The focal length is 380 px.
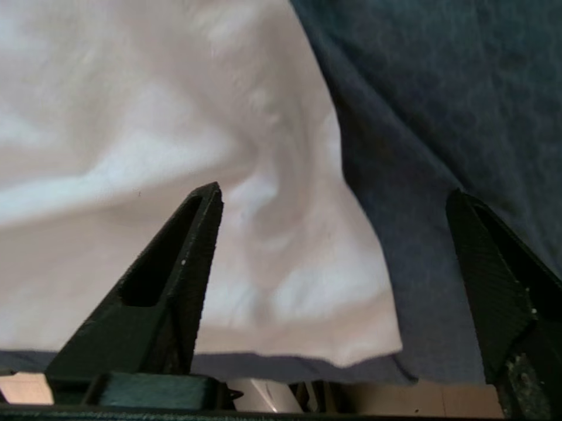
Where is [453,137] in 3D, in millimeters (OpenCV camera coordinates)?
(62, -26, 130)

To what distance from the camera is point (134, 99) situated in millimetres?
147

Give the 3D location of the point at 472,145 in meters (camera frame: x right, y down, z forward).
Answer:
(0.068, -0.023, 0.130)

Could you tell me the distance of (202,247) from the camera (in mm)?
102

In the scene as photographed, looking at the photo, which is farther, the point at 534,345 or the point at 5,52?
the point at 5,52

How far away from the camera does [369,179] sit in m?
0.147

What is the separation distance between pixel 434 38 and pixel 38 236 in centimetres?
18.7

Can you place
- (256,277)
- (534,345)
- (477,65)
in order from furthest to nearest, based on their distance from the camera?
(256,277)
(477,65)
(534,345)

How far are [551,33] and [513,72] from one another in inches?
0.58

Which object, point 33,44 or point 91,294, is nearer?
point 33,44

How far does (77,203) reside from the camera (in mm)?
166

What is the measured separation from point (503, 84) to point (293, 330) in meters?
0.128

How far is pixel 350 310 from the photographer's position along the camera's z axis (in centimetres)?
16.3

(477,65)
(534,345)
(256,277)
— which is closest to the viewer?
(534,345)

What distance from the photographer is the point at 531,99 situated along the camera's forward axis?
0.394 feet

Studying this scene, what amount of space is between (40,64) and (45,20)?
0.016 meters

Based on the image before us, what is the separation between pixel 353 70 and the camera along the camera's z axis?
0.130m

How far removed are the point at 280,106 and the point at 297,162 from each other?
0.022 m

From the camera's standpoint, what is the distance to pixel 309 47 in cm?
12.7

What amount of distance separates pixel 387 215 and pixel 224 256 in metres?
0.071

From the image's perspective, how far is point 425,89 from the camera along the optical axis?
0.416 feet

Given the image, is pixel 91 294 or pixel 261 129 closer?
pixel 261 129

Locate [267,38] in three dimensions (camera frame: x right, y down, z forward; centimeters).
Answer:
(-0.4, -5.7, 12.6)
